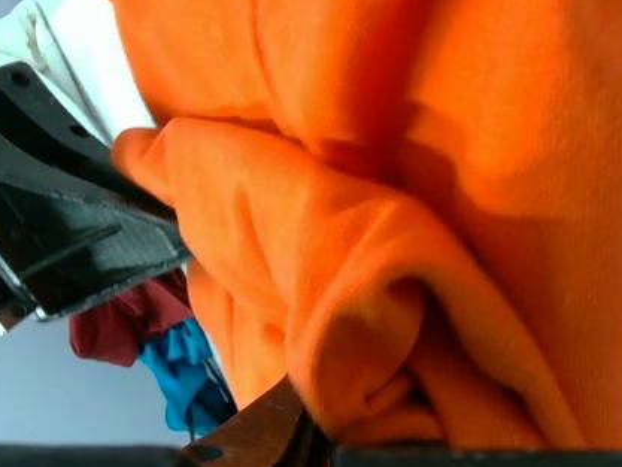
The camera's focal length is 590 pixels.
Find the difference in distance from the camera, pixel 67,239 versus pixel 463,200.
16.7 centimetres
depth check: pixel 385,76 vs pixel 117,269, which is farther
pixel 117,269
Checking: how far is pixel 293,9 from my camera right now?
9.0 centimetres
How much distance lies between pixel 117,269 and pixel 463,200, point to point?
19.6 centimetres
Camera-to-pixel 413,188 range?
9.6 centimetres
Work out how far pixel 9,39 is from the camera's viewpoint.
60.7 centimetres
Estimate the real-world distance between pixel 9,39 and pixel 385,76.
62.5 centimetres
